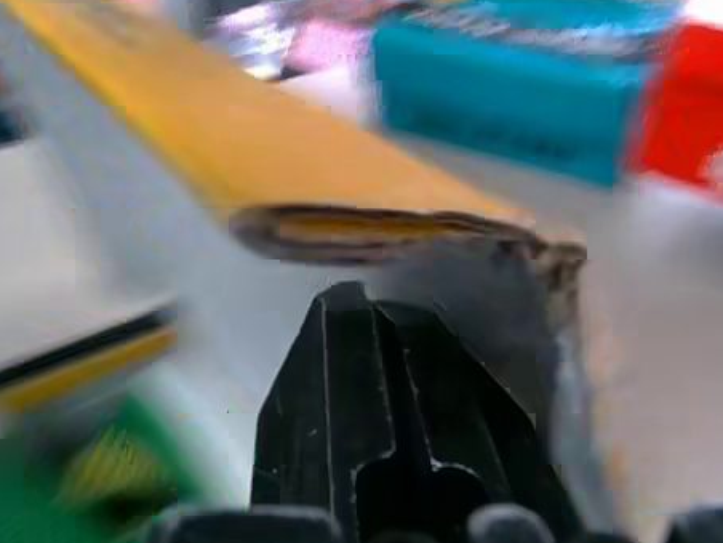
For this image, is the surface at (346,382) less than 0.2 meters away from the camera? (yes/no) Yes.
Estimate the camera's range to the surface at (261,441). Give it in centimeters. Roughly 7.1 centimeters.
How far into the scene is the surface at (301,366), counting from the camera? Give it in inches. Roughly 3.0 inches.
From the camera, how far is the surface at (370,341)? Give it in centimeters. Roughly 7.9 centimeters.
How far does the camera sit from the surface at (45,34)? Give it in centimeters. Roughly 14.7 centimeters.
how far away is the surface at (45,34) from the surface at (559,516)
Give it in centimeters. Roughly 15.0 centimeters.
